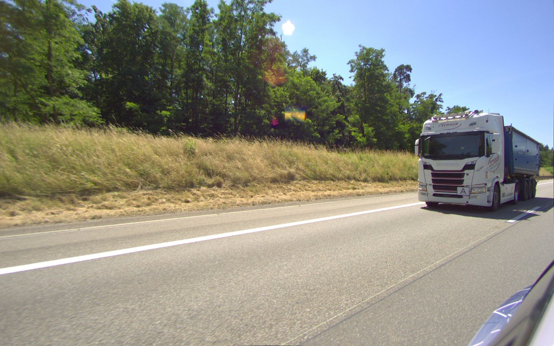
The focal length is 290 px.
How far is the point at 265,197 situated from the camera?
42.1 feet

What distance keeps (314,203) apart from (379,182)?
1003cm

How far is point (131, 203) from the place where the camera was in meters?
9.99

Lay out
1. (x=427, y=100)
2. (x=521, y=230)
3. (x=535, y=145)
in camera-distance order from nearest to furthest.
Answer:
1. (x=521, y=230)
2. (x=535, y=145)
3. (x=427, y=100)

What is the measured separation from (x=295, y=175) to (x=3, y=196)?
12.2 meters

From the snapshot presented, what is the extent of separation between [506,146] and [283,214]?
1076 cm

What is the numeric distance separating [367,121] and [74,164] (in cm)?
3918

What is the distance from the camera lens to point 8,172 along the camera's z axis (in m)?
8.81

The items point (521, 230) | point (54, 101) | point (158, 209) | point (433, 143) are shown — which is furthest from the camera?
point (54, 101)

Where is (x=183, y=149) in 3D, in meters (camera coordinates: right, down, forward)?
(-4.50, -0.97, 14.28)

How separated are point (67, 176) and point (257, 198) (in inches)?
278

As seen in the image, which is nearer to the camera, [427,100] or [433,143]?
[433,143]

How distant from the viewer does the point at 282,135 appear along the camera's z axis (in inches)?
1127

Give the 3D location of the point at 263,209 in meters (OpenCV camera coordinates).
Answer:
(-0.36, 1.47, 10.91)

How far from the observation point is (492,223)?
797cm

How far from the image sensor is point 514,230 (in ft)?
23.2

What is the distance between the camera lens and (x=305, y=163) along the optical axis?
17.8 m

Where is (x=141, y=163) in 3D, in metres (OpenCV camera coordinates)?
(-5.59, -0.24, 12.13)

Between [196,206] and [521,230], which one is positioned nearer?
[521,230]

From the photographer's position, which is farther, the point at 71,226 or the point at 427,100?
the point at 427,100

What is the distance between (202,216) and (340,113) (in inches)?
1242

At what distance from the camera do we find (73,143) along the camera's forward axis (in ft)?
35.9

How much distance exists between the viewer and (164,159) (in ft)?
41.1
